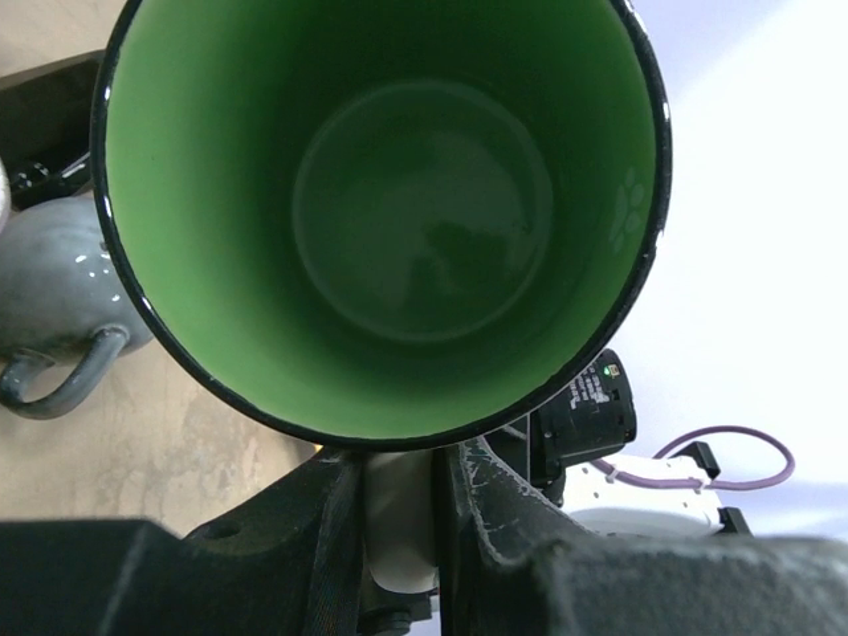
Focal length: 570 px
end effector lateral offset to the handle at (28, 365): Left 0.223 metres
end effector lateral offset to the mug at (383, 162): Left 0.010 metres
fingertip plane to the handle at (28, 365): 0.112 metres
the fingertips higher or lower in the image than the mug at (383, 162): Lower
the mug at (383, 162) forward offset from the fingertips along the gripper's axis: 0.064 metres
